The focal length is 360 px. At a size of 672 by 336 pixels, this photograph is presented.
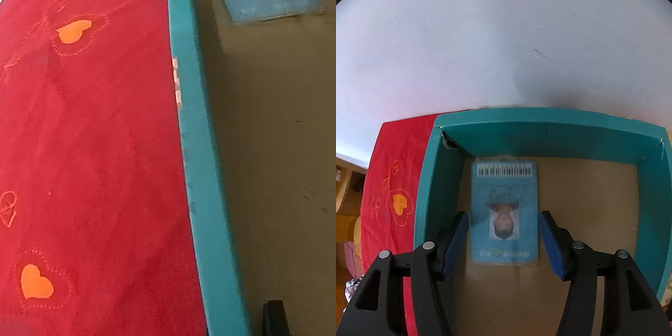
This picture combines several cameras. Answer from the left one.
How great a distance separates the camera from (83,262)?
0.487 feet

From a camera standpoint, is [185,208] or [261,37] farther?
[261,37]

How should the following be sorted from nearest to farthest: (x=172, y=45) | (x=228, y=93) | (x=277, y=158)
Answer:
(x=172, y=45)
(x=277, y=158)
(x=228, y=93)

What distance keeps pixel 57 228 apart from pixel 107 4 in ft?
0.523

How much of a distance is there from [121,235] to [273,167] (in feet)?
0.235

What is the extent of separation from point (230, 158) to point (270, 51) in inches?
2.65

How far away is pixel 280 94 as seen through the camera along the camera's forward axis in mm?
159

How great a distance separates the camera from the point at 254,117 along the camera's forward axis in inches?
6.17

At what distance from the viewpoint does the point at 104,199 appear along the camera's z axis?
159mm

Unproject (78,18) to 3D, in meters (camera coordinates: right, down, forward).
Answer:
(-0.067, -0.107, 0.232)

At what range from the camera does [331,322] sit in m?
0.110

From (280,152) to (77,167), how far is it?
97 millimetres

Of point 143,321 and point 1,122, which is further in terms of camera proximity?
point 1,122

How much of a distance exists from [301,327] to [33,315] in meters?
0.118

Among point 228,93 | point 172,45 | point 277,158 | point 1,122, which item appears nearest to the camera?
point 172,45

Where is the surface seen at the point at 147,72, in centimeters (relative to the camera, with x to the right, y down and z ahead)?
(-1.2, -5.2, 18.7)

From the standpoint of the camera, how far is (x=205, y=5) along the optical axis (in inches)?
7.89

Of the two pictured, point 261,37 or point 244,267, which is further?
point 261,37

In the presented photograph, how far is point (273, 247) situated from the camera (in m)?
0.129

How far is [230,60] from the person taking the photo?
17.6 cm

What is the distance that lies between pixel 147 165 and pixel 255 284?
71mm

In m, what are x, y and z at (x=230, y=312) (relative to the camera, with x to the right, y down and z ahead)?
(0.014, 0.033, 0.075)

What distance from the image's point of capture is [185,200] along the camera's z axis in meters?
0.148
